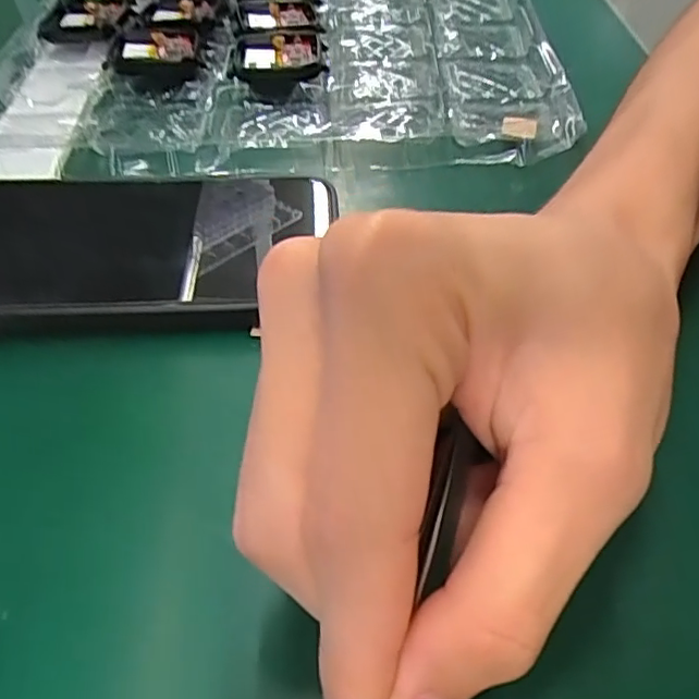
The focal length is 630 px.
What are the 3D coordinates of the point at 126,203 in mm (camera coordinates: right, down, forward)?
(-84, -54, 259)

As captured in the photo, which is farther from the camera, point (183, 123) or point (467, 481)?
point (183, 123)

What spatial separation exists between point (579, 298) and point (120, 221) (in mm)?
183

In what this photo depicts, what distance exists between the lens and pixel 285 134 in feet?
0.994

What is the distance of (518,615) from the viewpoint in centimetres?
10.5

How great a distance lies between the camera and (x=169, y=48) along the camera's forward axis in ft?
1.150

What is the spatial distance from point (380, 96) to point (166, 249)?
15.5cm

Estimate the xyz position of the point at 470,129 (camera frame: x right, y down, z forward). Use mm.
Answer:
(57, -101, 306)

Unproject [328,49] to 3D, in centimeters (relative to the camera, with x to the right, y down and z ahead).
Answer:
(-0.9, -15.4, 35.4)

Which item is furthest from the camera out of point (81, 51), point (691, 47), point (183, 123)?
point (81, 51)

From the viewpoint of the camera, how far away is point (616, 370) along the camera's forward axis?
12.3cm

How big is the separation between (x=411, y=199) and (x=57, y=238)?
0.146 metres

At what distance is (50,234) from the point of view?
0.243 meters

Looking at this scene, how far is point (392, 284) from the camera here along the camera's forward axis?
0.107 meters

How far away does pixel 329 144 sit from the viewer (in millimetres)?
296

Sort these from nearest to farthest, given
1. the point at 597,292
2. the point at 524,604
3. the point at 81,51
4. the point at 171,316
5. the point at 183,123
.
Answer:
1. the point at 524,604
2. the point at 597,292
3. the point at 171,316
4. the point at 183,123
5. the point at 81,51

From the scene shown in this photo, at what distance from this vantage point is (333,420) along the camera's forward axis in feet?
0.357

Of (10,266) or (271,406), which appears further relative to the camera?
(10,266)

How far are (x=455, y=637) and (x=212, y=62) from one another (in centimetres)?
34.0

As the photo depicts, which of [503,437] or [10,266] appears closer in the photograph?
[503,437]

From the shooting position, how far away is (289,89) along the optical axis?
332 millimetres

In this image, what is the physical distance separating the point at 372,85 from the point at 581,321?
25.3 cm

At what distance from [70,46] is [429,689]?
386 millimetres
